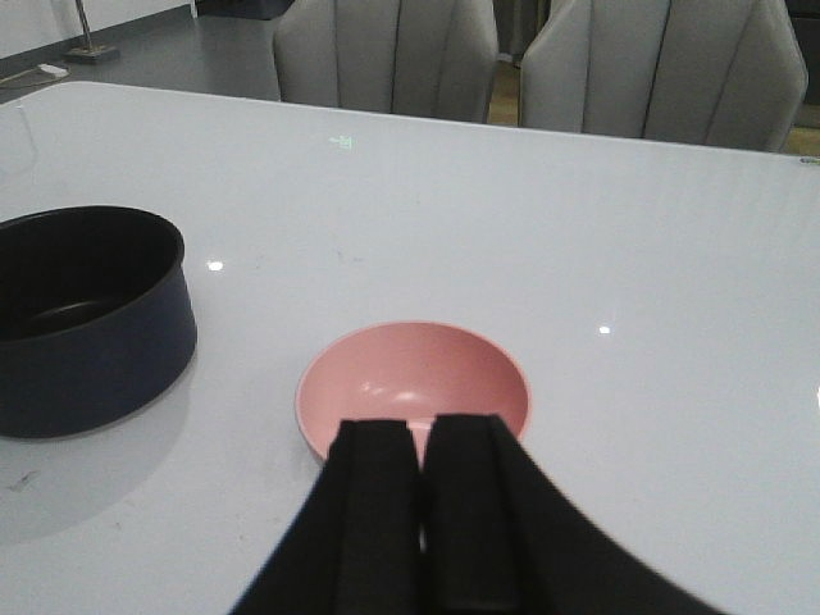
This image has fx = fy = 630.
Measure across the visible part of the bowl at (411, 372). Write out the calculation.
Physical span ≈ 13.0 cm
Edges: (297, 390), (528, 390)
Apparent span = 528 − 297 = 231 px
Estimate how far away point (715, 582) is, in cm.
32.6
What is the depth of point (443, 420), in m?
0.106
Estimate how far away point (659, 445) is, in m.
0.402
